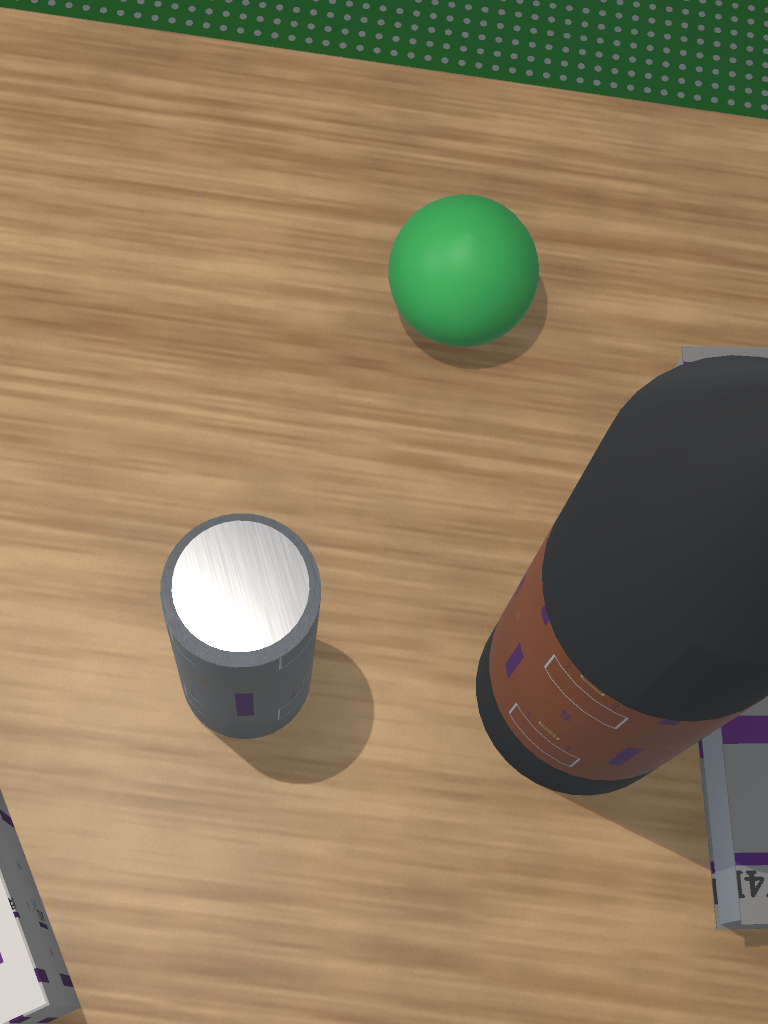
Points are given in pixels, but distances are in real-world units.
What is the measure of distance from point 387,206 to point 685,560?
0.361 m

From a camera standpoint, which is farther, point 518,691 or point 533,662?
point 518,691

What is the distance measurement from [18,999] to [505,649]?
205 mm

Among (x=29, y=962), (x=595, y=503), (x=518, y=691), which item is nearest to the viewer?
(x=595, y=503)

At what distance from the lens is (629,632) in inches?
15.48

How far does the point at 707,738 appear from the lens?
59.3 cm

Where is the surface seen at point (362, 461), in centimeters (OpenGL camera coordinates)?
(-0.9, 2.2, -63.2)

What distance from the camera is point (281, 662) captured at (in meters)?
0.475

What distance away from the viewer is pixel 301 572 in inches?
18.62

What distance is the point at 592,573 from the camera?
0.395m

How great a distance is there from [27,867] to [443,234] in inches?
12.02

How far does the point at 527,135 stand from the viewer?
69.5 centimetres

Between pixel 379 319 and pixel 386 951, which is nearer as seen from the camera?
pixel 386 951

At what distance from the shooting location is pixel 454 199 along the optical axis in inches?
24.13

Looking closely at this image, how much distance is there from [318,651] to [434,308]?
0.501ft

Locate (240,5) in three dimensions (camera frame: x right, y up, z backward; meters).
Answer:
(-0.168, 0.594, -1.684)

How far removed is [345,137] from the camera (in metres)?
0.687
